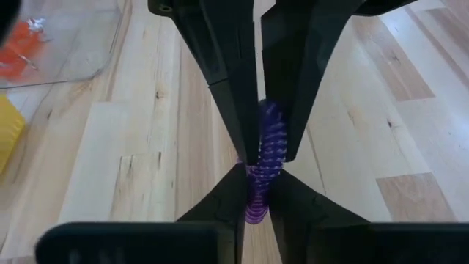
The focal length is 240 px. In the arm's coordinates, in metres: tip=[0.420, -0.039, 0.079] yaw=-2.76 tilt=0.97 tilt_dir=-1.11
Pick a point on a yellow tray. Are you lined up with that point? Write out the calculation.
Yellow tray: pixel (12, 119)
Spot straight below the gripper: (258, 175)
Gap right in the picture ≈ -0.237 m
Gap up in the picture ≈ 0.097 m
Picture right, in the arm's axes = (cos(yaw), sin(yaw)) = (cos(-2.76), sin(-2.76)) = (-0.928, -0.372)
Picture up, in the arm's axes = (-sin(yaw), cos(yaw)) = (0.372, -0.928)
Move = gap right × picture right + gap up × picture up = -0.237 × (-0.928, -0.372) + 0.097 × (0.372, -0.928) = (0.256, -0.002) m
Goal = tip + move = (0.420, -0.039) + (0.256, -0.002) = (0.676, -0.041) m
Distance to move = √(0.256² + (-0.002)²) = 0.256 m
Lined up (within 0.02 m)? 0.256 ≥ 0.02, so no
